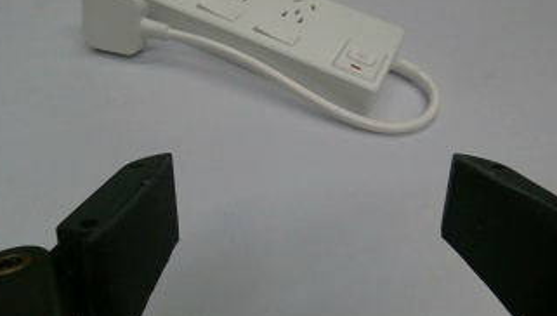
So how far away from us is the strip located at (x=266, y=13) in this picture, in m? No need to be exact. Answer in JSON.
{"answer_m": 0.27}
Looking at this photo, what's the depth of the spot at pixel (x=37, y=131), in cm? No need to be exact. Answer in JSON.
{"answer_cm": 20}
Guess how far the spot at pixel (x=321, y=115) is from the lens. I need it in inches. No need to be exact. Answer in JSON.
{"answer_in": 10}
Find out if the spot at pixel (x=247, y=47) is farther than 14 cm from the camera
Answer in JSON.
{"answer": true}
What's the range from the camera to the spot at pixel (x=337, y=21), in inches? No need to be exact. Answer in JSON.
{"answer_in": 11}
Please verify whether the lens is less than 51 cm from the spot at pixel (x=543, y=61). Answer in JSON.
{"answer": true}
